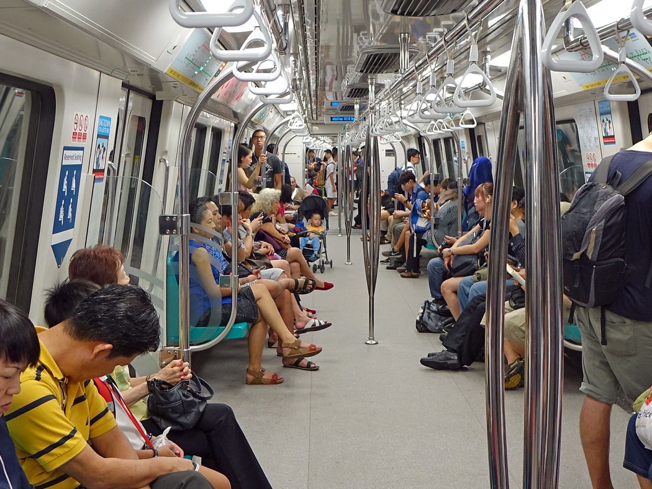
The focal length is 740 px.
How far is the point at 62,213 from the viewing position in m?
4.48

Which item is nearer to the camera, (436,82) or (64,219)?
(64,219)

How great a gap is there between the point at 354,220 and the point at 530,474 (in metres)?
15.9

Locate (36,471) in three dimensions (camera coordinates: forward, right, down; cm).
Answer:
(238, -93, 73)

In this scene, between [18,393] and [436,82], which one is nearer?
[18,393]

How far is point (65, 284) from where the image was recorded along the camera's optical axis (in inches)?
111

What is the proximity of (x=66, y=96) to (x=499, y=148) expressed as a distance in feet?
10.4

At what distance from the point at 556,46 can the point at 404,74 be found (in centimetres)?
130

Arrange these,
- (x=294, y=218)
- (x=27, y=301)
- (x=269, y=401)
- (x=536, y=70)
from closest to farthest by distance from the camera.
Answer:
(x=536, y=70), (x=27, y=301), (x=269, y=401), (x=294, y=218)

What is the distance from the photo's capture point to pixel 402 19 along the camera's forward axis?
5452 mm

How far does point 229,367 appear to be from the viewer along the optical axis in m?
6.29

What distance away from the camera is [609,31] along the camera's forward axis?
4412 mm

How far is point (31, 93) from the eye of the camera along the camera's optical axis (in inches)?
170

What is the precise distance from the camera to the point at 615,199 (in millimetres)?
3407

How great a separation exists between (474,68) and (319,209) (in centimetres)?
831

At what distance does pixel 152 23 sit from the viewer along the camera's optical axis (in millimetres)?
4526

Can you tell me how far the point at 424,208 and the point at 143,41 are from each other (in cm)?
745

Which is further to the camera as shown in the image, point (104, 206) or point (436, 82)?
point (436, 82)

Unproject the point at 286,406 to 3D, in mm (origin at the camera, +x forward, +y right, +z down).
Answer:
(5310, -285, 1147)

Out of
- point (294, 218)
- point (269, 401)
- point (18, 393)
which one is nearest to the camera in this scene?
point (18, 393)

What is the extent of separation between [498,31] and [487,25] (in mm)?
506

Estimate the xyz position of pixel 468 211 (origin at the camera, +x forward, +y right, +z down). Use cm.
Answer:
(897, 172, -40)

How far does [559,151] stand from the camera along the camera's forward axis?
28.6 ft
